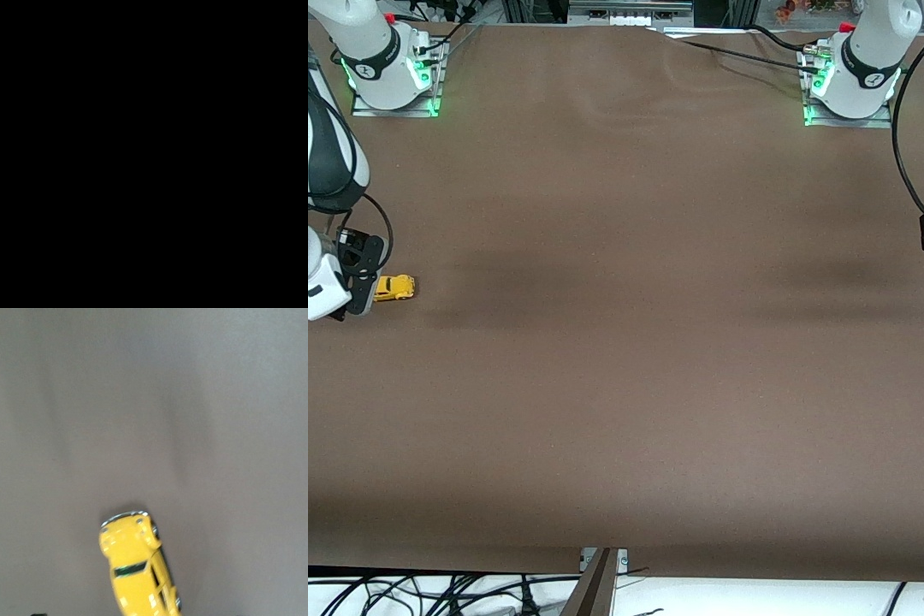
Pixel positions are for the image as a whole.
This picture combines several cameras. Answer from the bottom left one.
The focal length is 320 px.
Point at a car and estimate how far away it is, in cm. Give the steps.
Location: (139, 574)
Edge pixels: (112, 584), (167, 566)
Apparent span = √((167 - 112)² + (584 - 566)²) = 58 px
True span ≈ 4.8 cm
Distance from the camera = focal length · true span / apparent span = 320 · 4.8 / 58 = 26.5 cm
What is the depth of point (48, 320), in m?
0.252
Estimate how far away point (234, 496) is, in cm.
25.9
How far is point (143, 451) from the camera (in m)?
0.262
